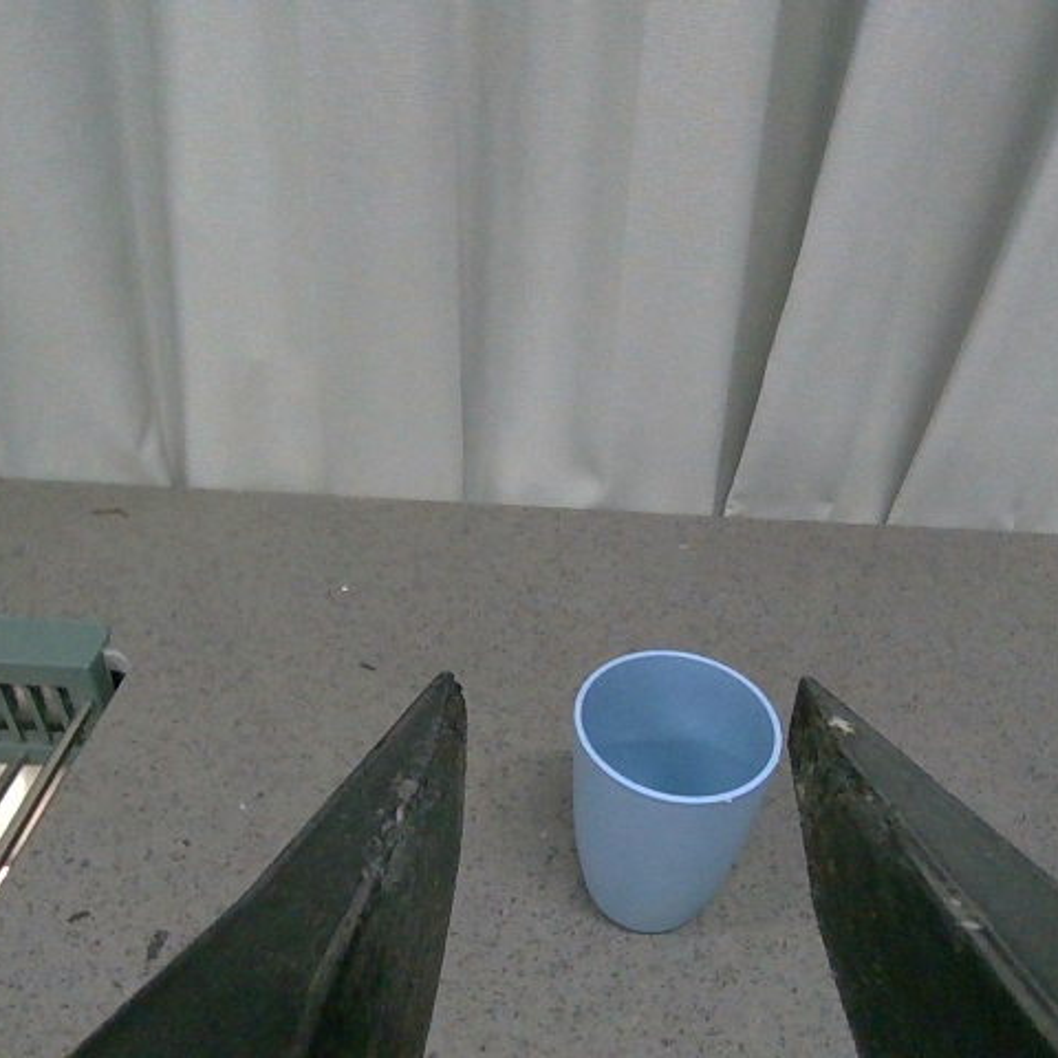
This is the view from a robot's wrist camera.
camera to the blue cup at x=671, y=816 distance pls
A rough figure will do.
31 centimeters.

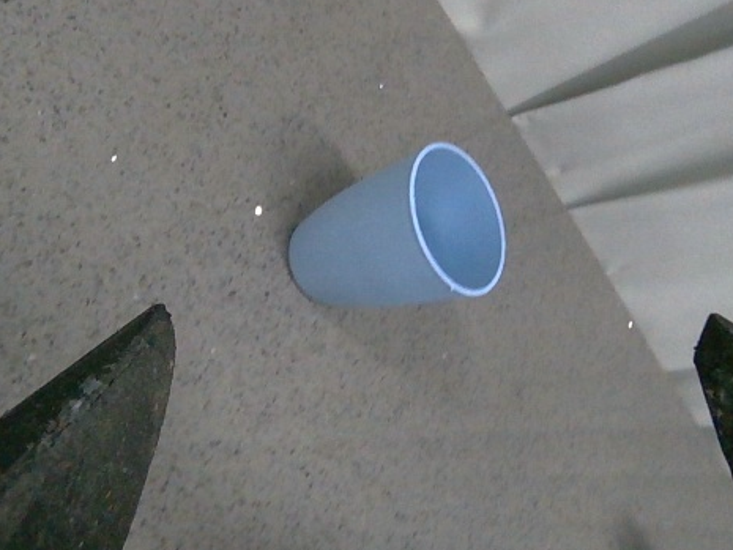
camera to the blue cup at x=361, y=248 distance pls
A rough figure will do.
31 centimeters.

